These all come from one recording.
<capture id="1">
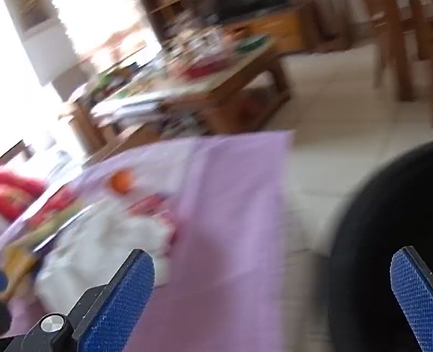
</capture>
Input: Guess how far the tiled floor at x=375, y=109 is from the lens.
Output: About 1.72 meters
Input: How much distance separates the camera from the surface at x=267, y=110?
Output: About 2.07 meters
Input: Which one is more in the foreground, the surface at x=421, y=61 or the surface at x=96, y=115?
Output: The surface at x=421, y=61
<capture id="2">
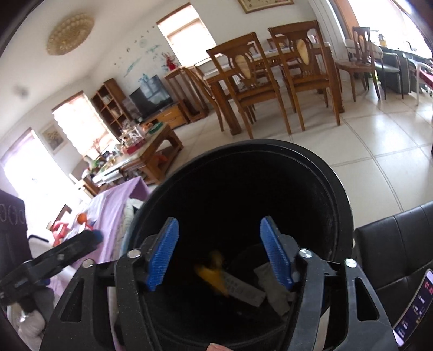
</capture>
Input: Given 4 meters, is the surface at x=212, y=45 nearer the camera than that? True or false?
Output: True
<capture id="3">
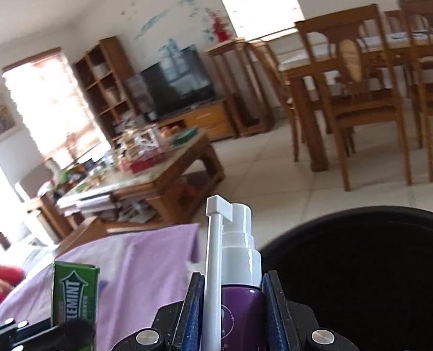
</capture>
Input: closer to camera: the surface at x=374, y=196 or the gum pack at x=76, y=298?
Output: The gum pack at x=76, y=298
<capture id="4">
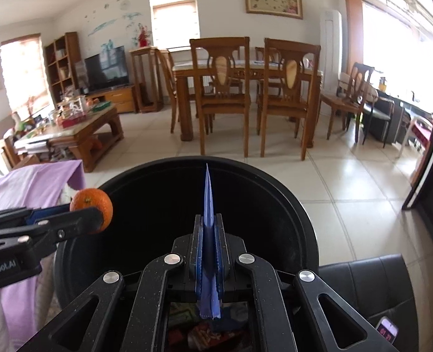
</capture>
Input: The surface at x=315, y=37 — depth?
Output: About 2.29 meters
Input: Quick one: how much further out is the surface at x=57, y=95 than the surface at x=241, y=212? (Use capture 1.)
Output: About 2.72 meters
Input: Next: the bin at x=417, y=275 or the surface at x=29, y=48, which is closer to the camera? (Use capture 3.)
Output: The bin at x=417, y=275
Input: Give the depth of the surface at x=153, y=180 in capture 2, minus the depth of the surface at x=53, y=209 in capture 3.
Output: -0.77 meters
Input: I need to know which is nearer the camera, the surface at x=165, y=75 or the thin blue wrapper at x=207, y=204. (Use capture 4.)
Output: The thin blue wrapper at x=207, y=204
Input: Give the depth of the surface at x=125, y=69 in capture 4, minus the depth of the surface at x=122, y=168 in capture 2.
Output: 0.87 meters
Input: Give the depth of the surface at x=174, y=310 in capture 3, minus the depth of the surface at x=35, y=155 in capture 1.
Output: -2.40 meters
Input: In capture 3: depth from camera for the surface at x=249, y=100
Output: About 3.23 meters
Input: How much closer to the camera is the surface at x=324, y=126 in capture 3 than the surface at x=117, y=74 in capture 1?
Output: 0.78 meters
